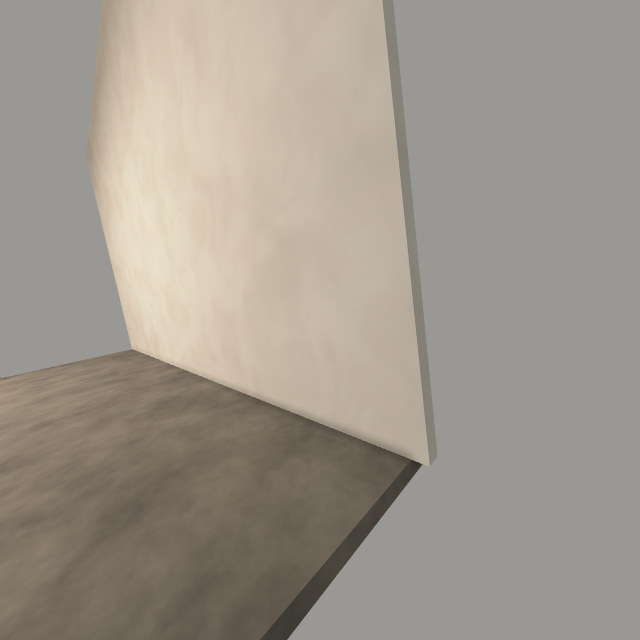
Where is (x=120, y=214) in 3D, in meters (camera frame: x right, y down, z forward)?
(-2.081, -1.101, 2.716)

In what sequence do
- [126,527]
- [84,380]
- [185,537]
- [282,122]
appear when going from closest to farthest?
[185,537]
[126,527]
[282,122]
[84,380]

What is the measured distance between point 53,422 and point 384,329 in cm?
180.0

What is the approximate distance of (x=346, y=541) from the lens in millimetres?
520

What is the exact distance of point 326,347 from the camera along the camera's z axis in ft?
2.84

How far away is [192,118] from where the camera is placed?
1222mm

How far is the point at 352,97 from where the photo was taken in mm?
632

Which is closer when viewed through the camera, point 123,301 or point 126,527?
point 126,527

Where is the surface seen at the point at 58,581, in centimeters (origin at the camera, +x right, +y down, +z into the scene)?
(-51.8, 51.8, 51.6)

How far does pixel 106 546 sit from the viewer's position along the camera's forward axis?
580mm

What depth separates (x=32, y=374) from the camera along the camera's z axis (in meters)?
2.96

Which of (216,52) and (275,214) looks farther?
(216,52)

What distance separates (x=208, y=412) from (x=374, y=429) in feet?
2.67

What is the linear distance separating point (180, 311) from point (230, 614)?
1805 mm

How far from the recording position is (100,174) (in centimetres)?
307.4

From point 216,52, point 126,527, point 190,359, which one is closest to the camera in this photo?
point 126,527

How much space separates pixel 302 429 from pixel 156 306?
208.9 centimetres

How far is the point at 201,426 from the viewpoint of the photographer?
1085 millimetres

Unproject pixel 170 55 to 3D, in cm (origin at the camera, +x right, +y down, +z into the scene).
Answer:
(-72.2, -127.8, 125.8)

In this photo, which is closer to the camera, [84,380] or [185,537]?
[185,537]

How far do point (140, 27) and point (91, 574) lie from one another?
238.9cm

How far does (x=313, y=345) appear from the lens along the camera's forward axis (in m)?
0.91

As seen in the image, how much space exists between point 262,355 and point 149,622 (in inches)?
32.42
